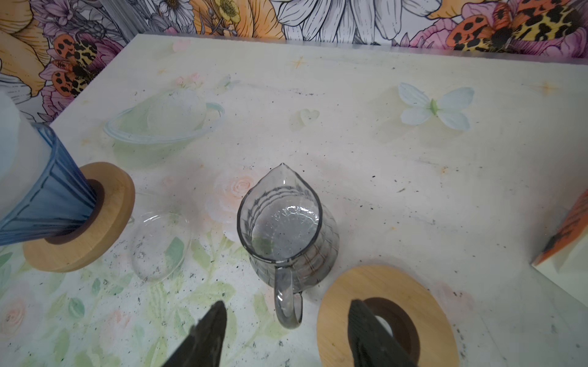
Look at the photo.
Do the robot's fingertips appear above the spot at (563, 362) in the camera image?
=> Yes.
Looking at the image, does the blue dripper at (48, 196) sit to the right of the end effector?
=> no
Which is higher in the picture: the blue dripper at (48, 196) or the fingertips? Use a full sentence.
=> In the picture, the blue dripper at (48, 196) appears higher than the fingertips.
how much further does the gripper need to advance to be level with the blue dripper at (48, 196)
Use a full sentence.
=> The fingertips would draw level with the blue dripper at (48, 196) after a forward move of 0.06 meters.
